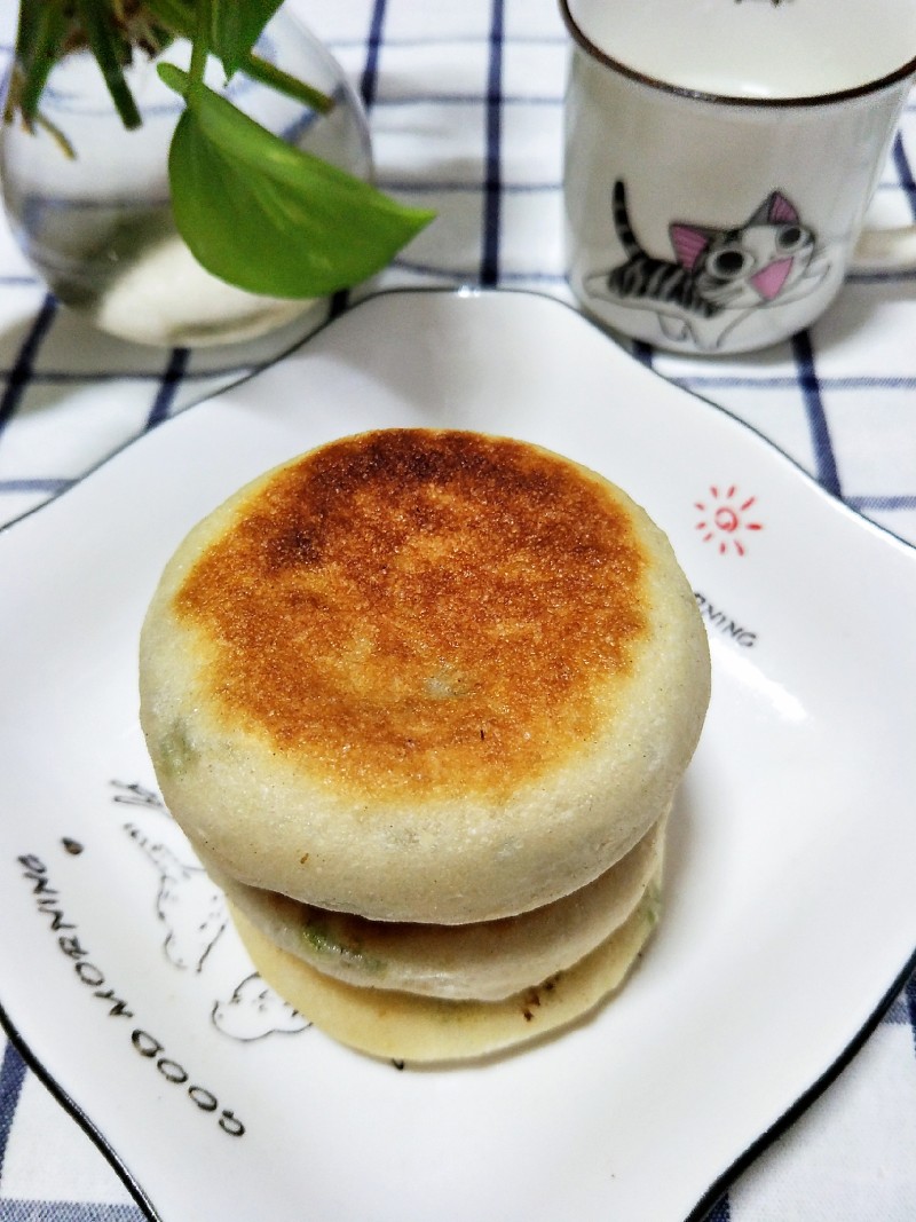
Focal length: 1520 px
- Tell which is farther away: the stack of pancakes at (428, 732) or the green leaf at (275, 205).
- The green leaf.
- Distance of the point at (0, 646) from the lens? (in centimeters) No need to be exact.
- Approx. 27cm.
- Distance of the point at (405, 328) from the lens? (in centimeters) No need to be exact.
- Approx. 31cm.
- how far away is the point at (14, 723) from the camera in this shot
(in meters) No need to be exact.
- Approx. 0.27m.
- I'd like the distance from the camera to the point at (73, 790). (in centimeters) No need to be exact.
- Approx. 27cm.
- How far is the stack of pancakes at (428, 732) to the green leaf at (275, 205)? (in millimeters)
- Approx. 112mm.
